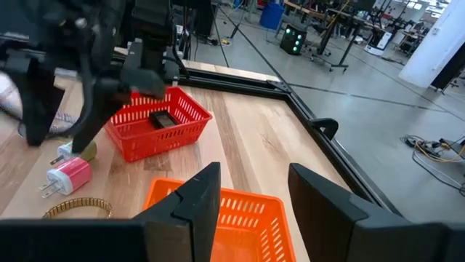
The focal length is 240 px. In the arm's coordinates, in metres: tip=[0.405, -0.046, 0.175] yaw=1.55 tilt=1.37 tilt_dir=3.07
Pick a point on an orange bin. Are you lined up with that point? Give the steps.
Orange bin: pixel (252, 236)
Going straight down, the gripper lands: below the picture
Error right in the picture ~ 0.063 m
Error up in the picture ~ 0.096 m
Picture right, in the arm's axes = (cos(yaw), sin(yaw)) = (cos(1.55), sin(1.55)) = (0.021, 1.000)
Picture up, in the arm's axes = (-sin(yaw), cos(yaw)) = (-1.000, 0.021)
Move = error right * picture right + error up * picture up = 0.063 * (0.021, 1.000) + 0.096 * (-1.000, 0.021) = (-0.095, 0.065) m
New position = tip + move = (0.405, -0.046) + (-0.095, 0.065) = (0.310, 0.019) m
Length of the move = sqrt((-0.095)**2 + 0.065**2) = 0.115 m
Lined up (within 0.02 m)? 0.115 >= 0.02, so no
